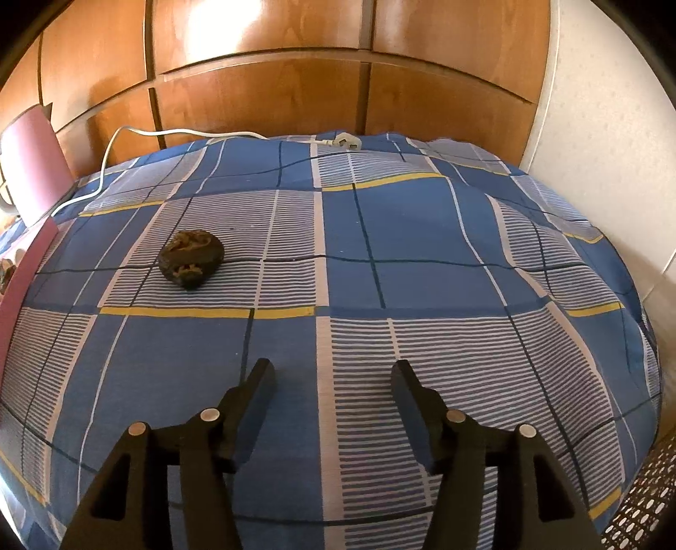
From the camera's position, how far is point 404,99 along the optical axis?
34.9 cm

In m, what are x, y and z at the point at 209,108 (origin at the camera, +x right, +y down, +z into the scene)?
(-0.218, -0.329, 0.333)

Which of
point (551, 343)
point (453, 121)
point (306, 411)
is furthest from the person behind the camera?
point (453, 121)

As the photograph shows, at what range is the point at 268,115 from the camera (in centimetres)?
36.3

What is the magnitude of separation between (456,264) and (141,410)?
22.7 cm

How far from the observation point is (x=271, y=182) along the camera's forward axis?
253 mm

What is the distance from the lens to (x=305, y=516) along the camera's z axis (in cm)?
7.3

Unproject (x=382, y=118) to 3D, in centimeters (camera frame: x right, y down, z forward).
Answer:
(9.0, -31.6, 38.1)

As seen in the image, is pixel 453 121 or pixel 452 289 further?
pixel 453 121

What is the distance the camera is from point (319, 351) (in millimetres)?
129

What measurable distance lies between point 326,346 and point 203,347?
0.219 ft

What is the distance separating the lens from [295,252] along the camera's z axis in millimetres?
181

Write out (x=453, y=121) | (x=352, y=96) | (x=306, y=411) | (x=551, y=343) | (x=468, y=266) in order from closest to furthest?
(x=306, y=411) → (x=551, y=343) → (x=468, y=266) → (x=352, y=96) → (x=453, y=121)

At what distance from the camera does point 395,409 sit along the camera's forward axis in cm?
10.9

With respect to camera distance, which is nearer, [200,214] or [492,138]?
[200,214]

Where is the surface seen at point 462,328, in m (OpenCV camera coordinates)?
(0.079, 0.020, 0.143)

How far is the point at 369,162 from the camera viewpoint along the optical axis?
0.799 ft

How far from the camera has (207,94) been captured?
1.024 feet

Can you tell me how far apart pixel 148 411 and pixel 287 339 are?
8.6cm

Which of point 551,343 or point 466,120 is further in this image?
point 466,120

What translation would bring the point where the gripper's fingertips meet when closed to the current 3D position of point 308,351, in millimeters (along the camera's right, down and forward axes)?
(-13, -8, 0)

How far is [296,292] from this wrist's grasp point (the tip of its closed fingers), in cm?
5.2

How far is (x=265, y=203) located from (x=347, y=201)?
3.01 inches

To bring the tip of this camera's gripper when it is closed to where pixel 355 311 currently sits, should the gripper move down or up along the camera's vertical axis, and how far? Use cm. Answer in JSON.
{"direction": "up", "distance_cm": 2.7}

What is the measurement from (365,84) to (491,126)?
270 mm

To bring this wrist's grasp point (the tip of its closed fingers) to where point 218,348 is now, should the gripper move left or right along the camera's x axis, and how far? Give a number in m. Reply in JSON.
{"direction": "left", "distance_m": 0.062}

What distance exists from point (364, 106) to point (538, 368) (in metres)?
0.452
